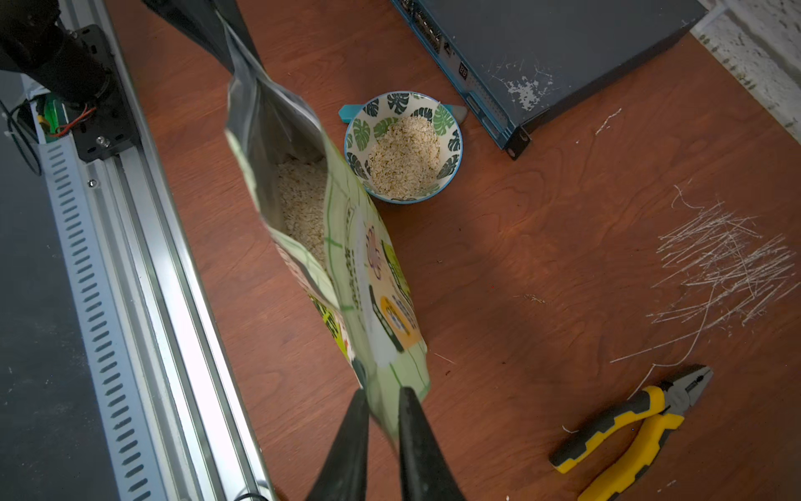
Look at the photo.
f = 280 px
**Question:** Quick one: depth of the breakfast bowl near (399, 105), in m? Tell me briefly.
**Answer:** Its depth is about 0.324 m.

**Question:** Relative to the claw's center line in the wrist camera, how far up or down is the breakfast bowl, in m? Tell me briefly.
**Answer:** Shift 0.079 m up to line up.

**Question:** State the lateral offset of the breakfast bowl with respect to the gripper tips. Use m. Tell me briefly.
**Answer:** 0.011 m to the right or so.

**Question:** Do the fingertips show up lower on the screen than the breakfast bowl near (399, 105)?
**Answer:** Yes.

